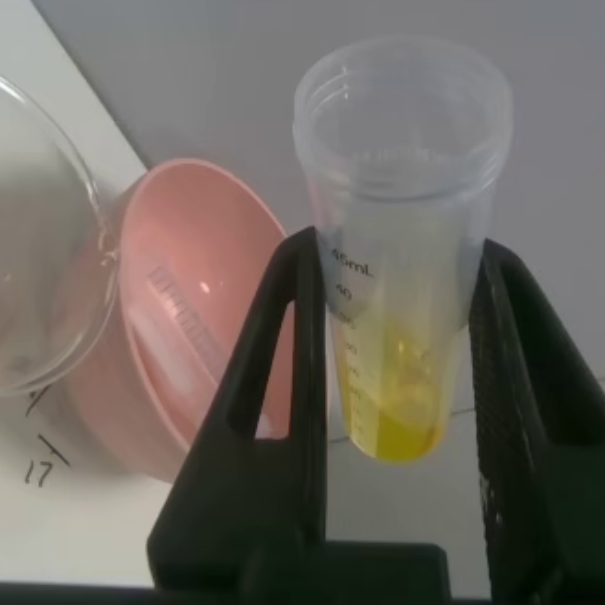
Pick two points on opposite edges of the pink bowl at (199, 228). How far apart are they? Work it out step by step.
Real size ≈ 13.4 cm
Edge pixels: (104, 444), (224, 169)
Size in pixels = √((224 - 104)² + (444 - 169)²) = 300 px
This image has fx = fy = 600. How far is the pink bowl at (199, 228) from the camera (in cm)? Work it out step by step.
Depth = focal length × real size / size in pixels = 600 × 13.4 / 300 = 26.8 cm
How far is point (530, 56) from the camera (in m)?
0.292
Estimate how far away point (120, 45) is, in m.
0.316
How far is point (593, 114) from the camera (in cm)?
30.4
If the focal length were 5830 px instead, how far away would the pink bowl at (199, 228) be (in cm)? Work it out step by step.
Depth = focal length × real size / size in pixels = 5830 × 13.4 / 300 = 260.4 cm
